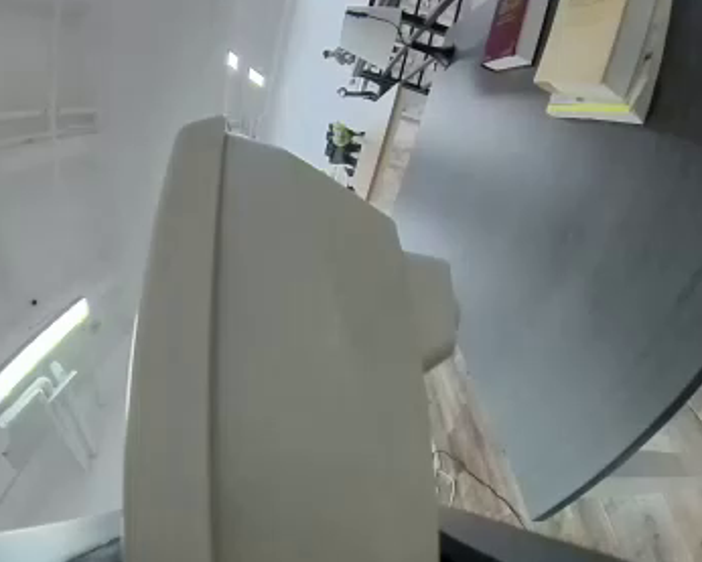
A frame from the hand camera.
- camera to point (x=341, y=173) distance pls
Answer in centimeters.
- About 705.3cm from the camera.
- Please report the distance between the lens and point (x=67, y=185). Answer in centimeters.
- I'd say 226.2cm.
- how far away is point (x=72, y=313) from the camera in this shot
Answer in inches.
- 74.1in from the camera.
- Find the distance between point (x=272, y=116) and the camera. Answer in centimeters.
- I'd say 750.6cm.
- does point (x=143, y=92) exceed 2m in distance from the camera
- Yes
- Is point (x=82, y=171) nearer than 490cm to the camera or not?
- Yes
